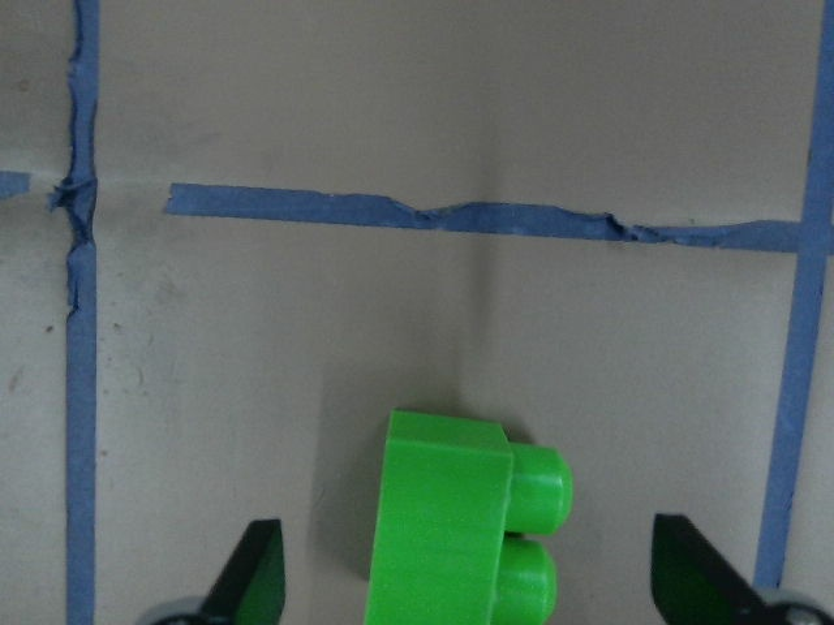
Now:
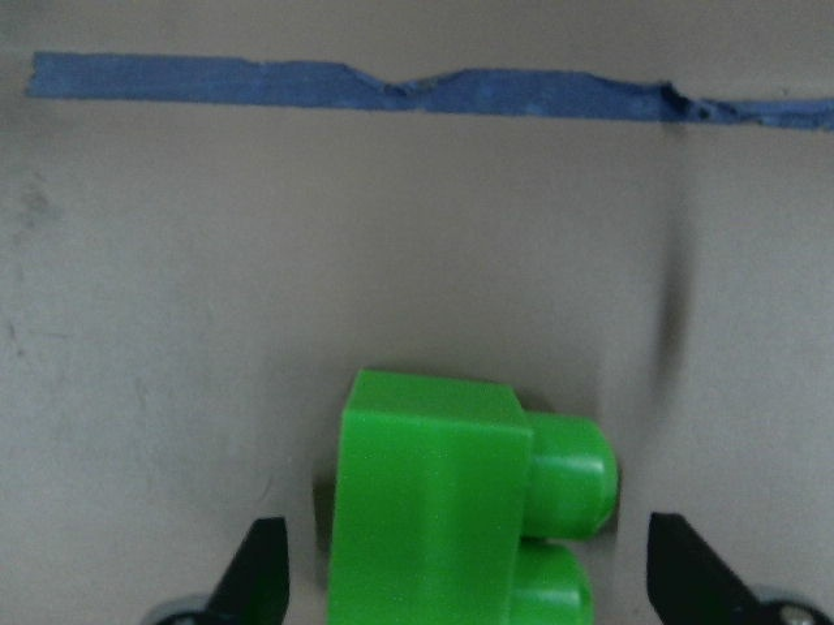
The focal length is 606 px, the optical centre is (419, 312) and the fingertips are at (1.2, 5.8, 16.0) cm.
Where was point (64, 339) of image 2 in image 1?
[178, 384]
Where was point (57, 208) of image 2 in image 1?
[181, 292]
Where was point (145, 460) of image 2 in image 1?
[231, 474]
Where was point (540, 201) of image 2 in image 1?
[522, 293]
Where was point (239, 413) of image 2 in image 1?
[302, 440]
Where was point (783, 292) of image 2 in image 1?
[694, 360]
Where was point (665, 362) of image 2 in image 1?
[610, 408]
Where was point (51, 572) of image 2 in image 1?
[153, 559]
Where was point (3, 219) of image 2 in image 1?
[143, 298]
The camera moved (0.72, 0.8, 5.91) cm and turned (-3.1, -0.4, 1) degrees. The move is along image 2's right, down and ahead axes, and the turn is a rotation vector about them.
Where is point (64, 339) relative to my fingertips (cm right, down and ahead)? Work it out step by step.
In image 1: (178, 384)
Lens distortion: small
With the camera's turn undone = (178, 384) rotated by (3.1, 0.4, -1) degrees = (185, 355)
Disparity in x = 185 - 64 = 121 px
Pixels from centre = 185 - 419 = -234 px
Depth = (focal length * move right - pixels from centre * move ahead) / disparity = (606 * 0.72 - (-234) * 5.91) / 121 = (436.32 - (-1382.94)) / 121 = 1819.26 / 121 = 15.0 cm
Right of the camera = (x - centre x) * depth / focal length = (64 - 419) * 15.0 / 606 = -8.8 cm
Down from the camera = (y - centre y) * depth / focal length = (339 - 312) * 15.0 / 606 = 0.7 cm
Offset = (right, down, depth) - fingertips = (-8.8, 0.7, 15.0) - (1.2, 5.8, 16.0) = (-10.0, -5.1, -1.0) cm
Between the fingers? no
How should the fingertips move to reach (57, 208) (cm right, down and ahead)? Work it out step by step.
In image 1: (181, 292)
Lens distortion: small
With the camera's turn undone = (181, 292) rotated by (3.1, 0.4, -1) degrees = (185, 263)
Disparity in x = 185 - 57 = 128 px
Pixels from centre = 185 - 419 = -234 px
Depth = (focal length * move right - pixels from centre * move ahead) / disparity = (606 * 0.72 - (-234) * 5.91) / 128 = (436.32 - (-1382.94)) / 128 = 1819.26 / 128 = 14.2 cm
Right of the camera = (x - centre x) * depth / focal length = (57 - 419) * 14.2 / 606 = -8.5 cm
Down from the camera = (y - centre y) * depth / focal length = (208 - 312) * 14.2 / 606 = -2.4 cm
Offset = (right, down, depth) - fingertips = (-8.5, -2.4, 14.2) - (1.2, 5.8, 16.0) = (-9.7, -8.2, -1.8) cm
Between the fingers? no
